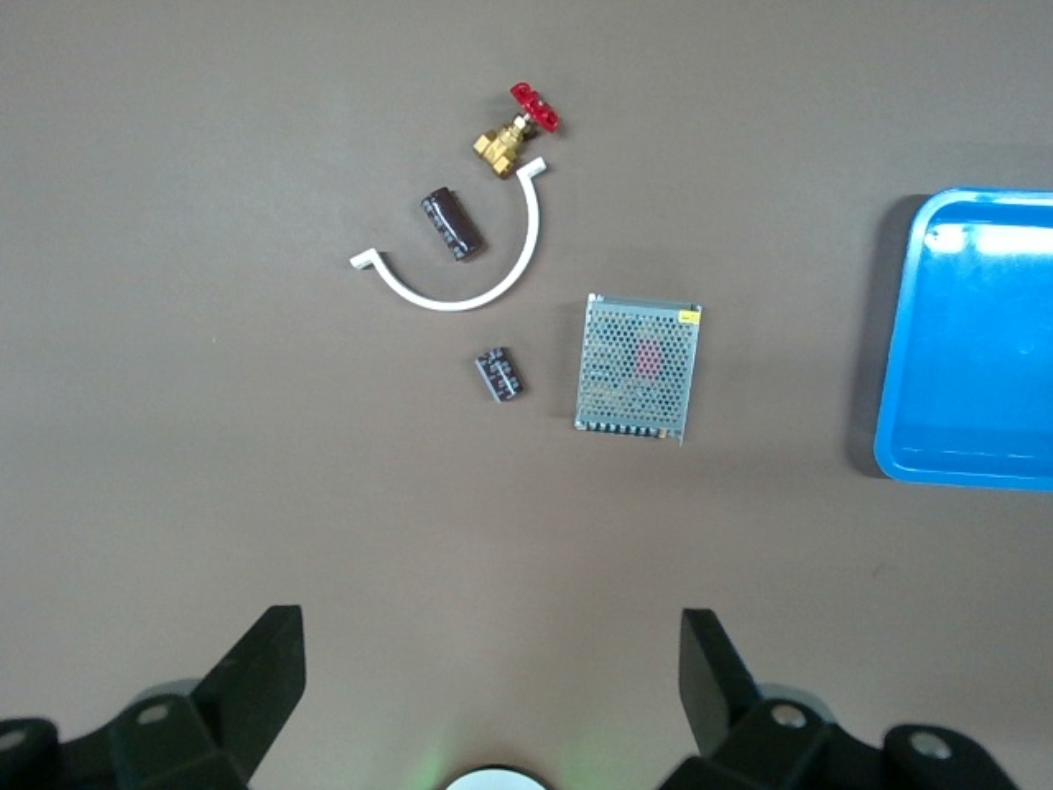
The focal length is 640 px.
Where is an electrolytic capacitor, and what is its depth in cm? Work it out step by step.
Pixel: (448, 224)
Endpoints: (433, 193), (474, 254)
Size in pixels = √((474 - 433)² + (254 - 193)²) = 73 px
True size ≈ 6.6 cm
Depth = focal length × true size / size in pixels = 640 × 6.6 / 73 = 57.9 cm
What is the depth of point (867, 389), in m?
0.60
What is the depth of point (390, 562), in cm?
66.8
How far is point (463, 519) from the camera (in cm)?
65.5
